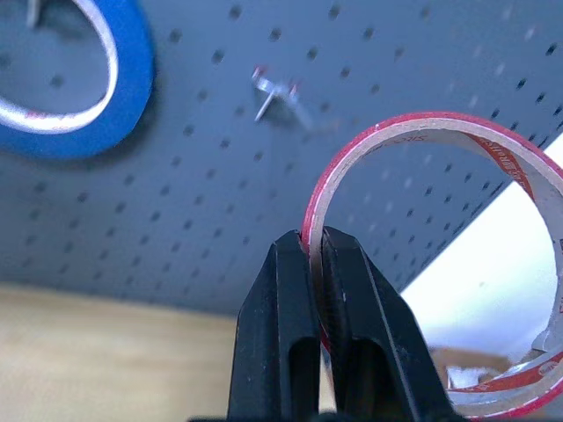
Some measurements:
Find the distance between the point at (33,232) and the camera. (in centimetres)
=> Roughly 27.3 cm.
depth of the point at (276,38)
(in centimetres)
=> Approximately 21.7 cm.
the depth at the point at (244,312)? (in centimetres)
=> About 7.1 cm.
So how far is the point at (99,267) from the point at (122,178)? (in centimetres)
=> Around 9.8 cm, point to point.
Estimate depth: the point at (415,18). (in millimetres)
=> Roughly 225 mm.
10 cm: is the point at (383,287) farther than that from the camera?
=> no
